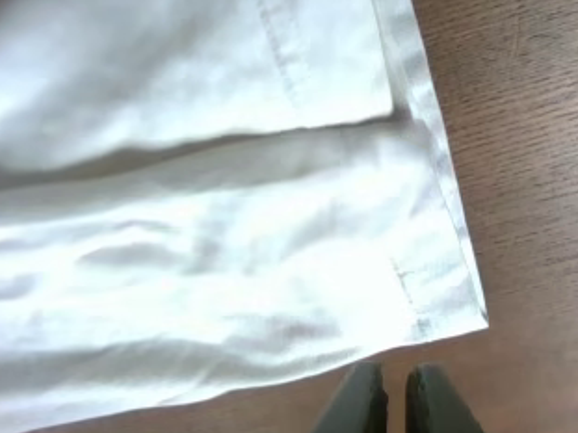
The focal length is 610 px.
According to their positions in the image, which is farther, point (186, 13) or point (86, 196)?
point (86, 196)

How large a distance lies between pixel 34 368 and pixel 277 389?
0.304ft

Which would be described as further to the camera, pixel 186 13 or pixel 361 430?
pixel 186 13

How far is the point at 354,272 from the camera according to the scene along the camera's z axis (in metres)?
0.215

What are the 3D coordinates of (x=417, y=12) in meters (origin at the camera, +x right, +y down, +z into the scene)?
(0.035, -0.056, 0.159)

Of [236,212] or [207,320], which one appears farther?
[207,320]

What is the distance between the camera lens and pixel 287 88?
0.175 m

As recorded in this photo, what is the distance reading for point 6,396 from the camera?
10.15 inches

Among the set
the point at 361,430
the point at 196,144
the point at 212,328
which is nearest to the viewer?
the point at 361,430

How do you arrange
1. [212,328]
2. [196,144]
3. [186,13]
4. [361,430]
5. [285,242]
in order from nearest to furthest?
[361,430], [186,13], [196,144], [285,242], [212,328]

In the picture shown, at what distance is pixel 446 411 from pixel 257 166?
0.129 metres

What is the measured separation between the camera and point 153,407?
274 millimetres

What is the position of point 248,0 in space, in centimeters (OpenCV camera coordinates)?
(-1.0, -5.7, 16.0)

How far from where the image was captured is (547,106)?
17.4 cm

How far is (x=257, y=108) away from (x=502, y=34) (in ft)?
0.244

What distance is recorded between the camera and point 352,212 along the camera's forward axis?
7.96 inches

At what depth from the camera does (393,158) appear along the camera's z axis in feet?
0.616

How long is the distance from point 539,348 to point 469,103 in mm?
123

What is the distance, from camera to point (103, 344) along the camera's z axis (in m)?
0.243

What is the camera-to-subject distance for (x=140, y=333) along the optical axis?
0.779 ft

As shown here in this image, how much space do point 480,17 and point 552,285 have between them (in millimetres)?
114

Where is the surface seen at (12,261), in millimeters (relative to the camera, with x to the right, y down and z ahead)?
(-91, 14, 222)

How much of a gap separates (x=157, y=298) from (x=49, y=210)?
0.047m
